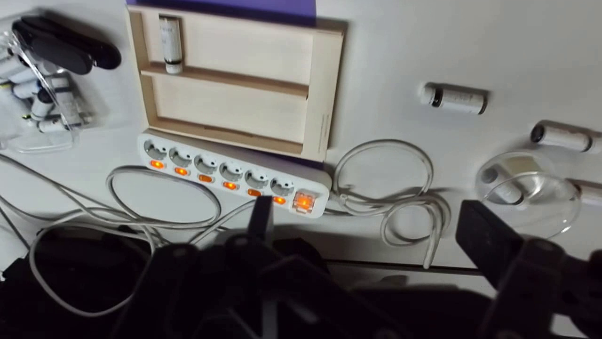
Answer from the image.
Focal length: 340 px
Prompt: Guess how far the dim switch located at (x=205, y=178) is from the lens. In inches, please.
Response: 22.2

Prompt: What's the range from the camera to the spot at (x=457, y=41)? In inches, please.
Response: 16.5

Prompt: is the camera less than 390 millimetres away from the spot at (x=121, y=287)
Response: no

